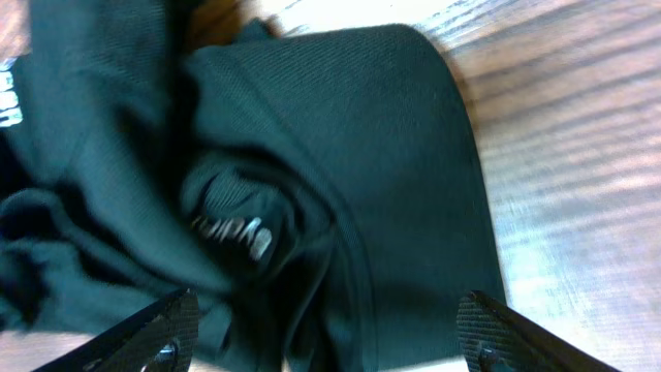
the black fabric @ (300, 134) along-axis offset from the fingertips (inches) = 2.1
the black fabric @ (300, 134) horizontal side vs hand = left
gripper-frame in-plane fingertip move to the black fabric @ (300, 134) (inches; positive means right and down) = (-0.4, -1.4)
